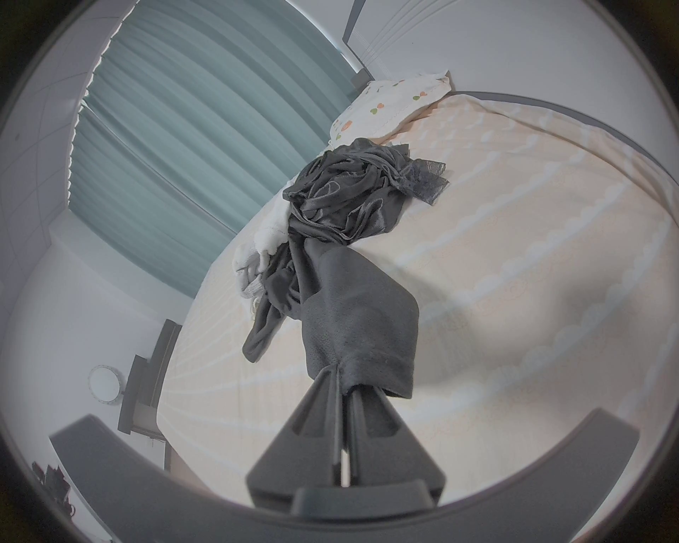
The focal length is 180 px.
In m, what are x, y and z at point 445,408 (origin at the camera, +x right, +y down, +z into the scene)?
(0.083, 0.106, 0.108)

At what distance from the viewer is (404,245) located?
0.749ft

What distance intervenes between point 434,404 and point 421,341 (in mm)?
56

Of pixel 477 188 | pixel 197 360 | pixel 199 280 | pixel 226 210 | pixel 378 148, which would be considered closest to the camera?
pixel 477 188

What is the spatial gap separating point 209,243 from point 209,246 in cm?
3.6

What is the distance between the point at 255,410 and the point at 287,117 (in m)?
1.608

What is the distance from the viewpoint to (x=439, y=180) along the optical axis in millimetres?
233

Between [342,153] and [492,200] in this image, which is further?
[342,153]

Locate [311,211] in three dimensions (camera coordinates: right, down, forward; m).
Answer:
(-0.043, -0.095, 0.280)

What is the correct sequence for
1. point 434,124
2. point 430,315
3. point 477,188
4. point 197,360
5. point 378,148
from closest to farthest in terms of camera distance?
point 430,315 → point 477,188 → point 378,148 → point 434,124 → point 197,360

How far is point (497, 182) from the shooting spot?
0.175m

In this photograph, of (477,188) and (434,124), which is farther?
(434,124)

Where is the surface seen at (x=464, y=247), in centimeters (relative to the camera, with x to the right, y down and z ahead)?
(13.4, -2.5, 17.1)

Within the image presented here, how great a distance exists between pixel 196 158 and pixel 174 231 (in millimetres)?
910

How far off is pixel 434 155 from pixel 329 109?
1.272 m

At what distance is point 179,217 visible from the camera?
1484mm

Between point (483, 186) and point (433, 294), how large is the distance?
0.164 metres

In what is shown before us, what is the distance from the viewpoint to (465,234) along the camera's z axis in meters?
0.178

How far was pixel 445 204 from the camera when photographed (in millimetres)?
218

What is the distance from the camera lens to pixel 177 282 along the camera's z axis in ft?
6.995

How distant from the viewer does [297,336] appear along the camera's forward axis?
265mm

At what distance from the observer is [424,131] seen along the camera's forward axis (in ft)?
1.163

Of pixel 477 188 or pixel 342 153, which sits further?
pixel 342 153
